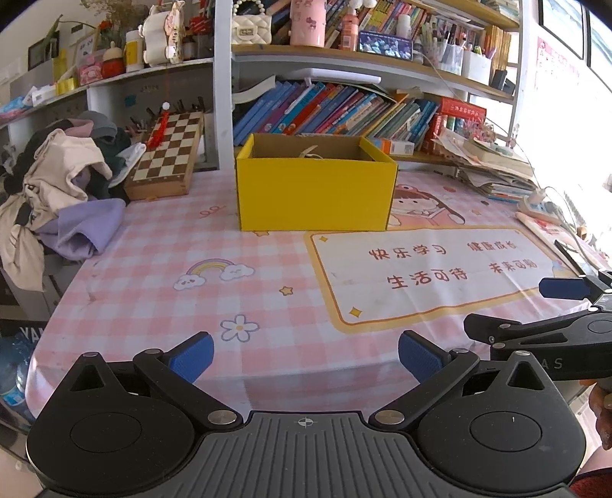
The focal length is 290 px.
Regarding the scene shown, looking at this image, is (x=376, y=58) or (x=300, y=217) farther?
(x=376, y=58)

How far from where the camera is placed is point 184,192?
21.88 inches

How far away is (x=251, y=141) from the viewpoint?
505 mm

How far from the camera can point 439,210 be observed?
1.834 feet

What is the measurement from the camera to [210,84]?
780 millimetres

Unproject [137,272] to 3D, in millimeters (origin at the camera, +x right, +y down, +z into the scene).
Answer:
(-236, 12, 348)

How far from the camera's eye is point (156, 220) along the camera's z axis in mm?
469

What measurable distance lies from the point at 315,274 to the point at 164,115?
0.581 m

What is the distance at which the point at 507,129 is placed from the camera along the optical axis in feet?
2.518

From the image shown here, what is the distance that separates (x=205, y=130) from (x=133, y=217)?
0.364 meters

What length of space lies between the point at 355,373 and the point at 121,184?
23.01 inches

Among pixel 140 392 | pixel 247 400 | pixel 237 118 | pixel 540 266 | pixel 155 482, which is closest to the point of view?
pixel 155 482

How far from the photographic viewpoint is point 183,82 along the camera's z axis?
761 millimetres

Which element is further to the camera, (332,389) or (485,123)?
(485,123)

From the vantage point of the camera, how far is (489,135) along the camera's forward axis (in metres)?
0.785

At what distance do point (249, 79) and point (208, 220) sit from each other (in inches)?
24.59

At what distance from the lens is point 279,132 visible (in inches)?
29.36

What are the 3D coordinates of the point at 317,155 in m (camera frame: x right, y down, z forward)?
(0.023, -0.231, 0.576)

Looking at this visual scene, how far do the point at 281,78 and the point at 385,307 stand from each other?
27.89 inches

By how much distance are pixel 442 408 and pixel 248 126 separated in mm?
812

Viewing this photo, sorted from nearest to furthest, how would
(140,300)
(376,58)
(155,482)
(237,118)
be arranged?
1. (155,482)
2. (140,300)
3. (376,58)
4. (237,118)

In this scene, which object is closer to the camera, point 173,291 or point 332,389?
point 332,389

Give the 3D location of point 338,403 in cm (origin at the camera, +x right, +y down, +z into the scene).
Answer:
(3.4, 14.7, 27.7)
